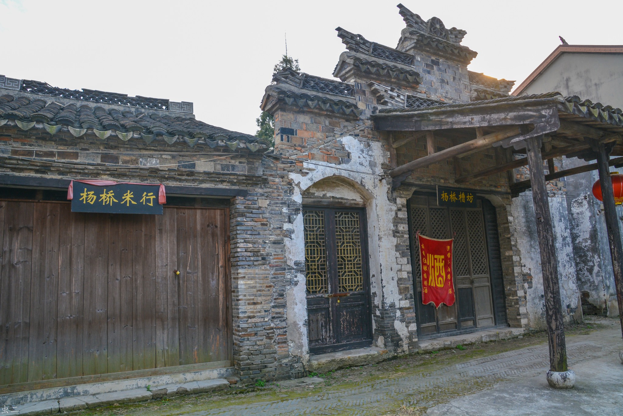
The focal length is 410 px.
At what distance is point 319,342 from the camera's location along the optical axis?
6.91 meters

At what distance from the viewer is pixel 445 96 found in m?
9.20

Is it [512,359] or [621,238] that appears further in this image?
[621,238]

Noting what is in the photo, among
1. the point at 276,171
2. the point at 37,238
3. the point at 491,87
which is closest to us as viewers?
the point at 37,238

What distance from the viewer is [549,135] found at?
6.15 metres

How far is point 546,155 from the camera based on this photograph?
7238 millimetres

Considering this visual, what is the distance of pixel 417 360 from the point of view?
7.12m

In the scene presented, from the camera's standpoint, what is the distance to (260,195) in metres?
6.38

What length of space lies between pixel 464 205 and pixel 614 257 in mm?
3155

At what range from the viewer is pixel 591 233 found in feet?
40.9

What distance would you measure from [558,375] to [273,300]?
3873 mm

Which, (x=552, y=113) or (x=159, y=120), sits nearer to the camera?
(x=552, y=113)

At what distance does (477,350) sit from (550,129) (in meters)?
4.41

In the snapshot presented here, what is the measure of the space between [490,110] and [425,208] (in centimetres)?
295

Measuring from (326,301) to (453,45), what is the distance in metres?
6.47

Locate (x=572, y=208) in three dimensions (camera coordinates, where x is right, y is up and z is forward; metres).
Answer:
(8.35, -0.01, 13.13)

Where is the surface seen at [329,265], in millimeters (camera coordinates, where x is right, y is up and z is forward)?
(322, -1011, 7184)

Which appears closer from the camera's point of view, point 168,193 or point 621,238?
point 168,193

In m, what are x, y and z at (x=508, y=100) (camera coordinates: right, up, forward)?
(2.70, 1.47, 5.63)

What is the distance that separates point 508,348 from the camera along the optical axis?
25.7 feet

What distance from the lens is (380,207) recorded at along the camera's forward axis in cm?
753

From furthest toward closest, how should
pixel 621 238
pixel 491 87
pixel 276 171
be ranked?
pixel 621 238 → pixel 491 87 → pixel 276 171

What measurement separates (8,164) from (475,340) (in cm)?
831
